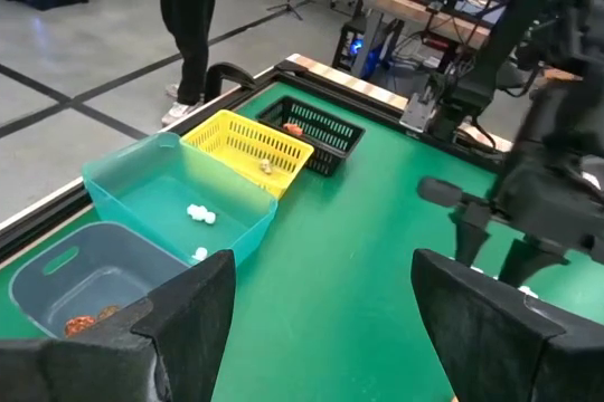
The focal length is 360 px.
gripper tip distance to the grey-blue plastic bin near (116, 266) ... 32.5 centimetres.
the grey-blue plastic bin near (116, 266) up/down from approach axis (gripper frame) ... 13.1 centimetres down.
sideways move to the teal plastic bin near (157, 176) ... 19.1 centimetres to the left.
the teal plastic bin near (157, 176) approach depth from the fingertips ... 37.2 centimetres.
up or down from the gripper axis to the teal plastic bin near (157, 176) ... Down.
